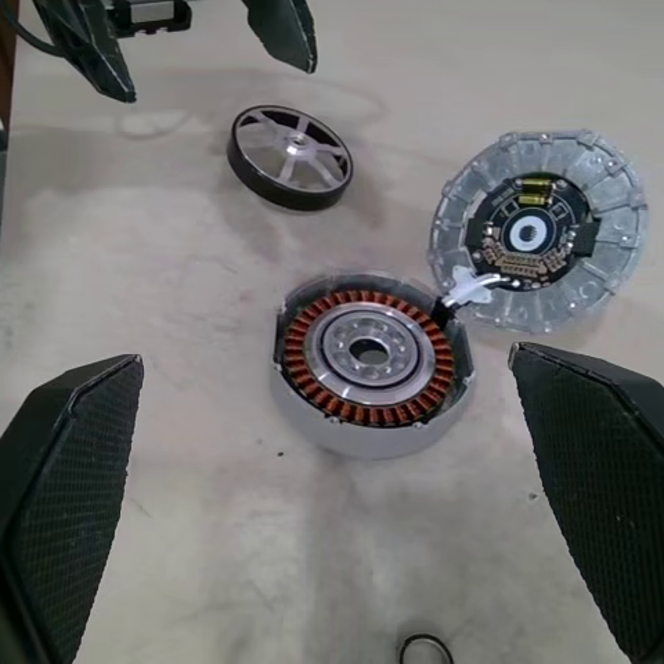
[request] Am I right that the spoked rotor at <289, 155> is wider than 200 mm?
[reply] no
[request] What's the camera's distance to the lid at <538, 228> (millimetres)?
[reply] 241 mm
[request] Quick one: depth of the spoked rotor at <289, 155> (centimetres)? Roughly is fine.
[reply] 34 cm
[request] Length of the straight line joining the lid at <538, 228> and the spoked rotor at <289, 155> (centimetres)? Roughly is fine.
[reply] 16 cm
